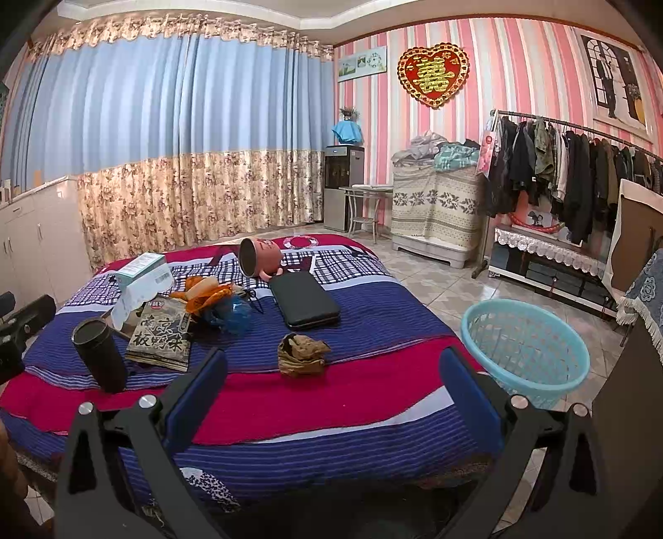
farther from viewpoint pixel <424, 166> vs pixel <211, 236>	pixel <211, 236>
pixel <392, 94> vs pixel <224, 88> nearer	pixel <224, 88>
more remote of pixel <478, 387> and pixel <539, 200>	pixel <539, 200>
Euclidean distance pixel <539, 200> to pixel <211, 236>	3.16 m
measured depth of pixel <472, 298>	1.48 m
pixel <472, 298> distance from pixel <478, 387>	1.66 m
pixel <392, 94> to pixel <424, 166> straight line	1.21 m
